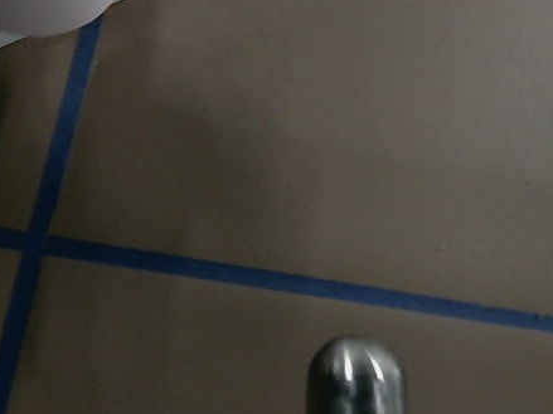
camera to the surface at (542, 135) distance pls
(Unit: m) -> Close to 0.345 m.
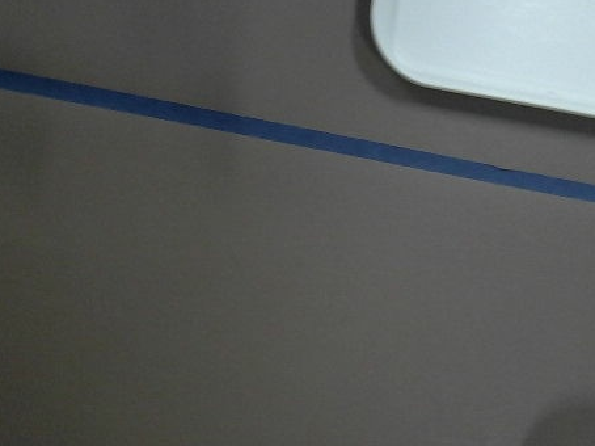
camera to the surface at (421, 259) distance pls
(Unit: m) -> Close to 0.332 m.
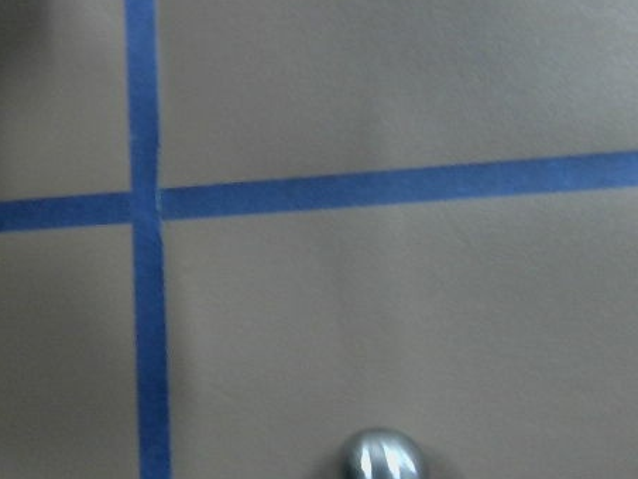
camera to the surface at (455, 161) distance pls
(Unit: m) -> Close to 0.187 m.
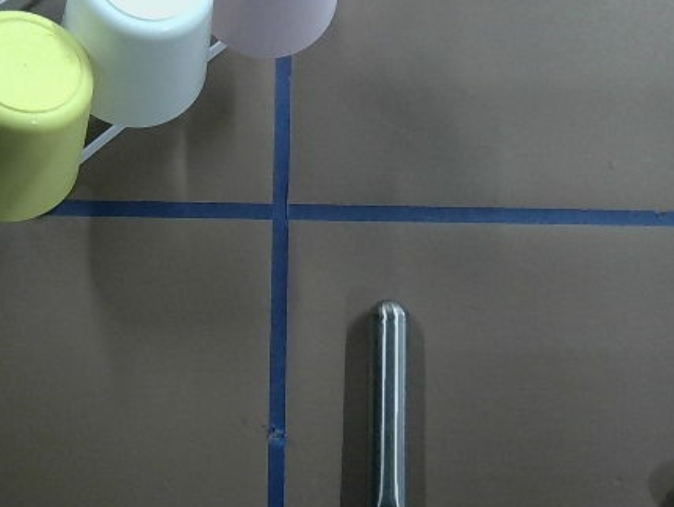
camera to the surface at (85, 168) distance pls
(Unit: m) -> Close to 0.435 m.
